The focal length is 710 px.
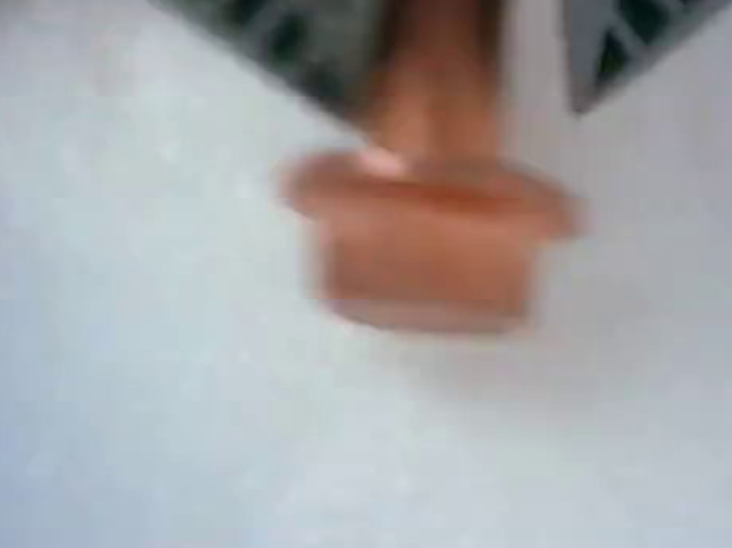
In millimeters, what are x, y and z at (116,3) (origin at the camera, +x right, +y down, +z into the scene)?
(-50, -54, 140)

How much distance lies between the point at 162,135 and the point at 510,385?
9.3cm

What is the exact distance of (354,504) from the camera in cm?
17.1

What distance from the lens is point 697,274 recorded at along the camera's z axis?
15.2 cm

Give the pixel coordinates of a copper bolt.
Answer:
(431,243)

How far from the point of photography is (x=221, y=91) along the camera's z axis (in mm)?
144

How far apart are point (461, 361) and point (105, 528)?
3.89 inches

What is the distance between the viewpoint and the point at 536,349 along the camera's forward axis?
0.159 meters

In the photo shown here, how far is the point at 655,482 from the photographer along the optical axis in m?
0.166

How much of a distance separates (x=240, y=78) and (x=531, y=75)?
58 millimetres

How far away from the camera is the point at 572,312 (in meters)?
0.156

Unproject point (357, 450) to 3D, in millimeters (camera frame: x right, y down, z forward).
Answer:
(-2, 41, 167)

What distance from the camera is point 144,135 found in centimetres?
14.7

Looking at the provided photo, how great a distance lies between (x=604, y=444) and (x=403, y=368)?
0.155ft

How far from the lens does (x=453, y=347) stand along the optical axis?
0.159m
